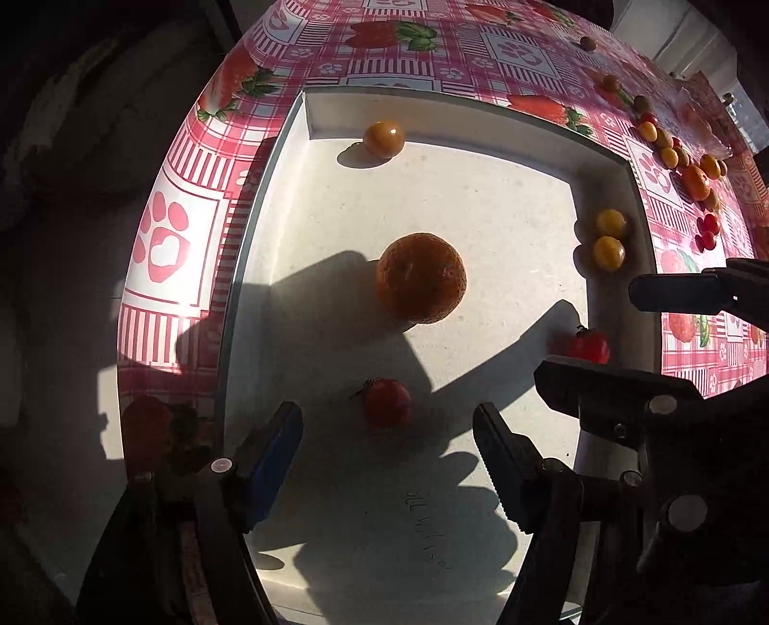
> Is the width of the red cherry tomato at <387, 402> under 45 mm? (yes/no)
Yes.
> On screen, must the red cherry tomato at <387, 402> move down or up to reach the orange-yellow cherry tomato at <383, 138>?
Up.
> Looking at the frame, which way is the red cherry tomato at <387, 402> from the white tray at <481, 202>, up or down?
Down.
